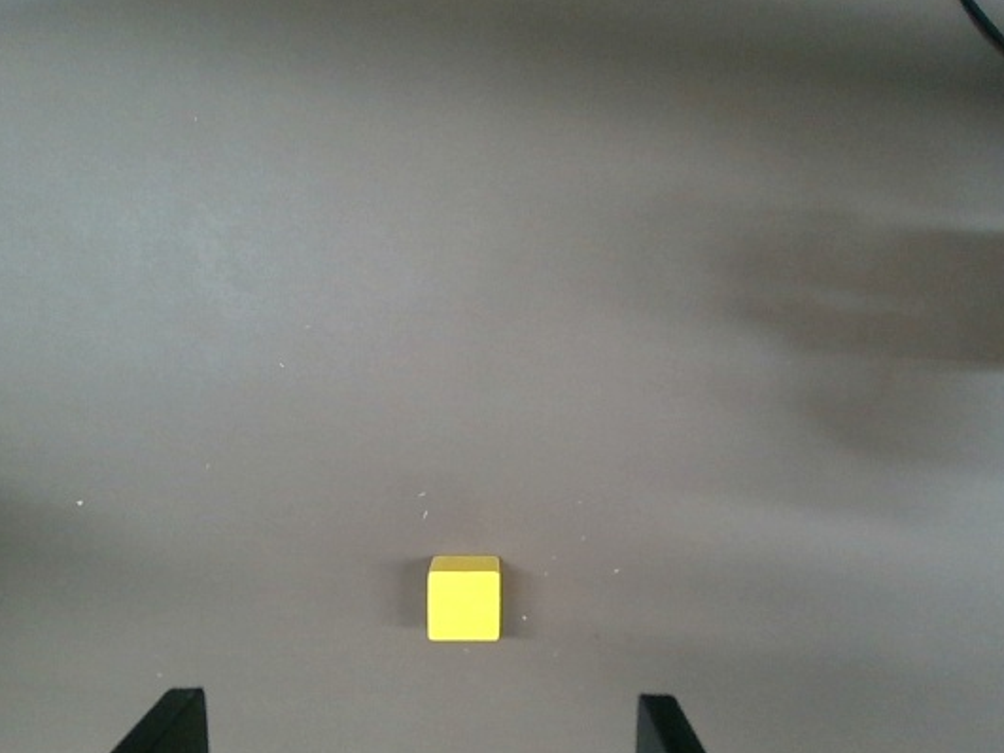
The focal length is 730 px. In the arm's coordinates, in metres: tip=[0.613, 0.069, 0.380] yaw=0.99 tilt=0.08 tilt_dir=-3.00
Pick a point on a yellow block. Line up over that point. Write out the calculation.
Yellow block: at (462, 583)
Where the gripper would land: (486, 497)
Offset right in the image ≈ -0.016 m
Offset up in the image ≈ -0.052 m
Image right, in the arm's axes = (cos(yaw), sin(yaw)) = (cos(0.99), sin(0.99)) = (0.549, 0.836)
Image up, in the arm's axes = (-sin(yaw), cos(yaw)) = (-0.836, 0.549)
Move = offset right × image right + offset up × image up = -0.016 × (0.549, 0.836) + (-0.052) × (-0.836, 0.549) = (0.035, -0.042) m
Target = tip + move = (0.613, 0.069) + (0.035, -0.042) = (0.648, 0.027) m
Length of the move = √(0.035² + (-0.042)²) = 0.055 m
Lined up to begin with (within 0.02 m)? 0.055 ≥ 0.02, so no
